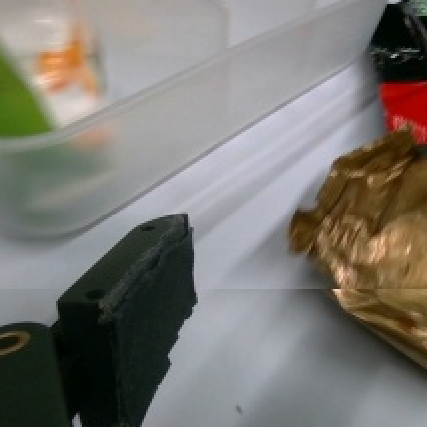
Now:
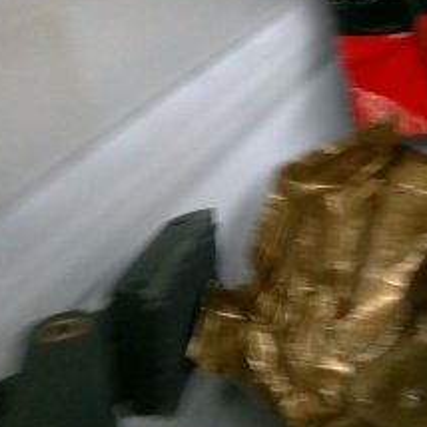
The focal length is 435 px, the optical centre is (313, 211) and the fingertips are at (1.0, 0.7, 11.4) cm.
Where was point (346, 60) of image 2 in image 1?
[384, 97]
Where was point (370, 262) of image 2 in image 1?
[392, 212]
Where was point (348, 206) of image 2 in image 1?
[380, 182]
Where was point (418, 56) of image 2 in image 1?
out of view
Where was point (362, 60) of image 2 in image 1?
[395, 98]
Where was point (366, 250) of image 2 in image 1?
[390, 206]
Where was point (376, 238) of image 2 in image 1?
[397, 201]
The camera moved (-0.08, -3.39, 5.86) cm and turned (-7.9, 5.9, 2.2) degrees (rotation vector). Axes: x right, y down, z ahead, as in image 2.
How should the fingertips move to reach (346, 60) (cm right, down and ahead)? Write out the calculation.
Same point in image 1: (384, 97)
Lens distortion: small
Without the rotation = (384, 97) rotated by (7.9, -5.9, -2.2) degrees = (335, 30)
Parallax in y = 30 - 60 = -30 px
Pixels from centre = 30 - 211 = -181 px
Depth = (focal length * move down - pixels from centre * move ahead) / parallax = (435 * (-3.39) - (-181) * 5.86) / (-30) = (-1474.65 - (-1060.66)) / (-30) = -413.99 / (-30) = 13.8 cm
Right of the camera = (x - centre x) * depth / focal length = (346 - 313) * 13.8 / 435 = 1.0 cm
Down from the camera = (y - centre y) * depth / focal length = (60 - 211) * 13.8 / 435 = -4.8 cm
Offset = (right, down, depth) - fingertips = (1.0, -4.8, 13.8) - (1.0, 0.7, 11.4) = (0.0, -5.5, 2.4) cm
Between the fingers? no
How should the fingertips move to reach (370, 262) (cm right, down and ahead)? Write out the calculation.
Same point in image 1: (392, 212)
Lens distortion: small
Without the rotation = (392, 212) rotated by (7.9, -5.9, -2.2) degrees = (346, 150)
Parallax in y = 150 - 262 = -112 px
Pixels from centre = 150 - 211 = -61 px
Depth = (focal length * move down - pixels from centre * move ahead) / parallax = (435 * (-3.39) - (-61) * 5.86) / (-112) = (-1474.65 - (-357.46)) / (-112) = -1117.19 / (-112) = 10.0 cm
Right of the camera = (x - centre x) * depth / focal length = (370 - 313) * 10.0 / 435 = 1.3 cm
Down from the camera = (y - centre y) * depth / focal length = (262 - 211) * 10.0 / 435 = 1.2 cm
Offset = (right, down, depth) - fingertips = (1.3, 1.2, 10.0) - (1.0, 0.7, 11.4) = (0.3, 0.5, -1.4) cm
Between the fingers? yes
